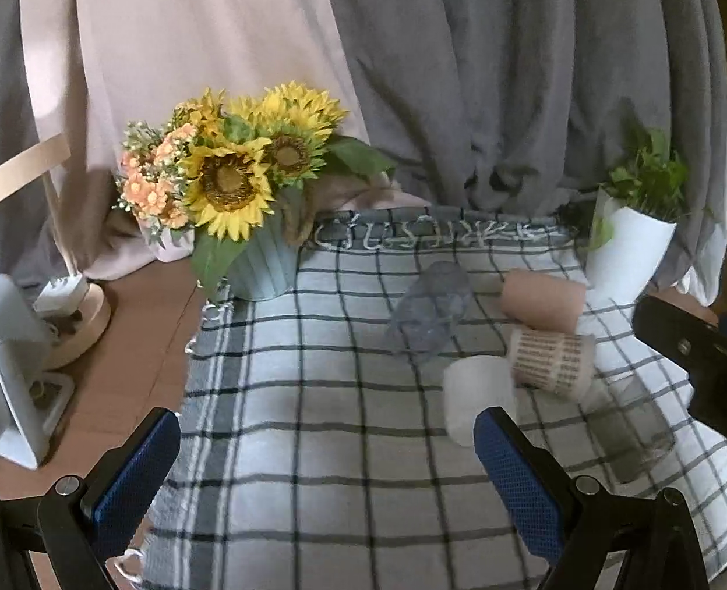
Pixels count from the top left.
Between point column 405, row 103 and point column 262, row 557, which is at greater depth? -> point column 405, row 103
What depth does the camera see point column 564, row 108 at? -> ~41.0 cm
How far are point column 276, row 210 and point column 393, row 363 from each other? -> ~20.9 cm
which of point column 393, row 363 and point column 490, row 528 does the camera see from farther away -> point column 393, row 363
Depth estimate for point column 383, row 374, please. -> ~36.5 cm
Range to point column 276, row 210? -> ~37.5 cm
how far apart point column 262, row 557 and point column 490, row 528 -> ~18.3 cm
